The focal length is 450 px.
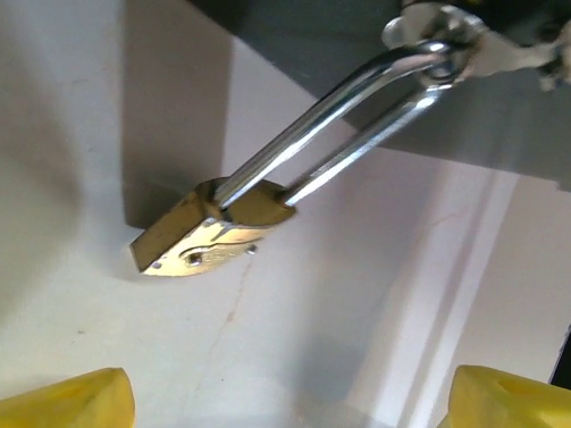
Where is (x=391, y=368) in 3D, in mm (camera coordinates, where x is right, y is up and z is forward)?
(73, -107, 308)

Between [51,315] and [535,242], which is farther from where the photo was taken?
[535,242]

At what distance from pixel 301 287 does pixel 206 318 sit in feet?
0.169

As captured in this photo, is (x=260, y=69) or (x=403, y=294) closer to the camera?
(x=260, y=69)

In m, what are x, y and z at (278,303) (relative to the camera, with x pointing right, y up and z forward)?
(-0.002, -0.033, 0.162)

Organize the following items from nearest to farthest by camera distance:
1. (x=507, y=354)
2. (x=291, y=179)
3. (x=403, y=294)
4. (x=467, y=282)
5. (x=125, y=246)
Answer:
(x=125, y=246) < (x=291, y=179) < (x=403, y=294) < (x=467, y=282) < (x=507, y=354)

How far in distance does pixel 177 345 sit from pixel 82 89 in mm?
73

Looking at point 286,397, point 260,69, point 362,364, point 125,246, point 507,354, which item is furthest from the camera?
point 507,354

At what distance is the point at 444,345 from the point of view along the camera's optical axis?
448mm

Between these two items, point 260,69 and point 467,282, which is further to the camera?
point 467,282

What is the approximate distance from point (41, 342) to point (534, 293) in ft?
2.000

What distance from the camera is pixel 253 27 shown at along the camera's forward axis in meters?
0.101

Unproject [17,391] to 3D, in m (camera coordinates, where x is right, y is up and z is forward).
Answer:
(-0.054, -0.036, 0.088)

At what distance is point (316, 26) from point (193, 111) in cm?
3.5

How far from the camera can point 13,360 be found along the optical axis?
0.281 feet

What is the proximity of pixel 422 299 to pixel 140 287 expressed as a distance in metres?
0.265

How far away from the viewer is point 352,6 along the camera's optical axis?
0.245 ft

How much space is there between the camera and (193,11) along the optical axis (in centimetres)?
9.9

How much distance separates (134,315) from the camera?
4.25 inches

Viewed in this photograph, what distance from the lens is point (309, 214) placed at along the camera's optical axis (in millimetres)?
163

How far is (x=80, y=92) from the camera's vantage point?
0.272 feet

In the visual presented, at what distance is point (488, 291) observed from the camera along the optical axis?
59.3 centimetres
